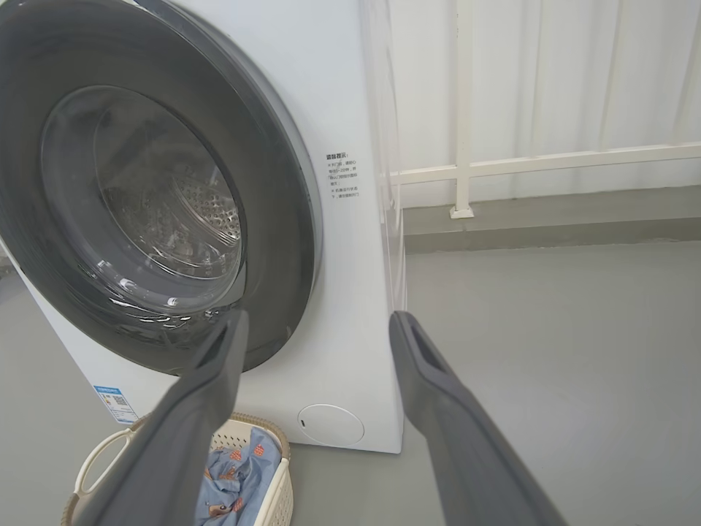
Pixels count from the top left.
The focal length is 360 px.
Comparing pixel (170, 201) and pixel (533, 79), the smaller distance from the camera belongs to pixel (170, 201).
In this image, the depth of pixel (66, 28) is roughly 0.296 m.
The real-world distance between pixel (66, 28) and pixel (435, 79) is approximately 0.969 m.
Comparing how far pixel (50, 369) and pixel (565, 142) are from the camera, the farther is pixel (565, 142).
